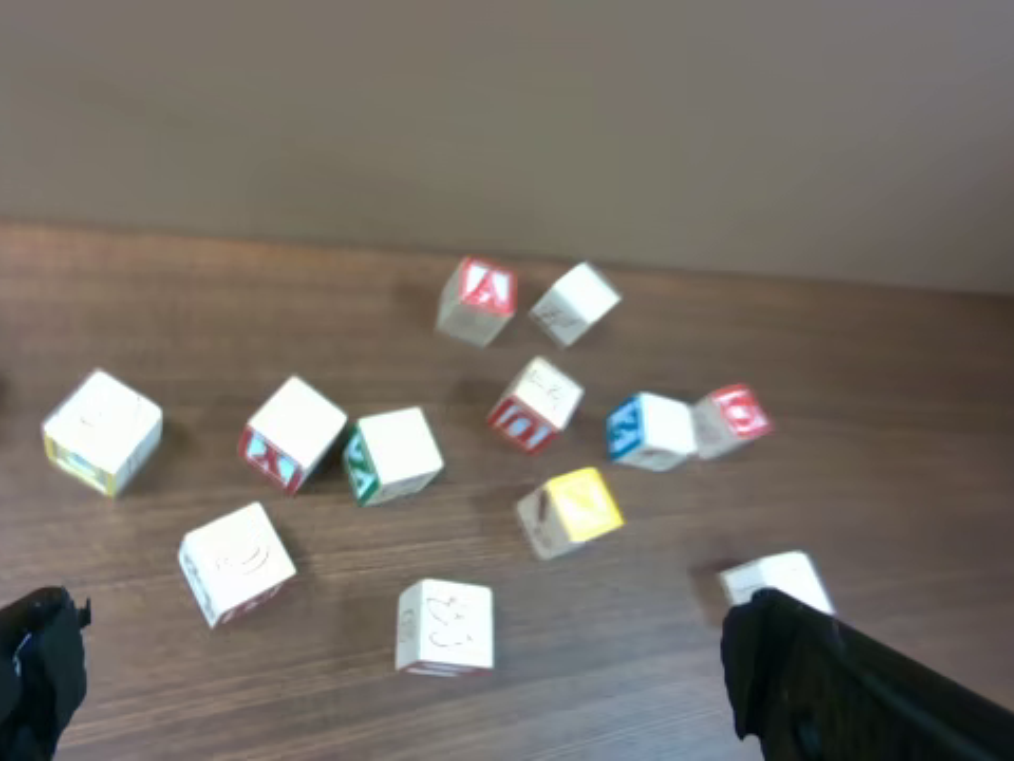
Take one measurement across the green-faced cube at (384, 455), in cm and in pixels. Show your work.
Physical span ≈ 4.0 cm
Edge pixels: (346, 468), (433, 441)
Apparent span = √((433 − 346)² + (468 − 441)²) = 91 px
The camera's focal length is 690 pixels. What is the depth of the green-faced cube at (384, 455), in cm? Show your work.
Distance = focal length × physical span ÷ apparent span = 690 × 4.0 ÷ 91 = 30.3 cm
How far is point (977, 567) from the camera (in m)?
0.428
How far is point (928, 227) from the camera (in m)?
0.495
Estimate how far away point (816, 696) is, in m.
0.080
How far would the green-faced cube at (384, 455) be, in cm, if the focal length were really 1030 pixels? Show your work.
Distance = focal length × physical span ÷ apparent span = 1030 × 4.0 ÷ 91 = 45.3 cm
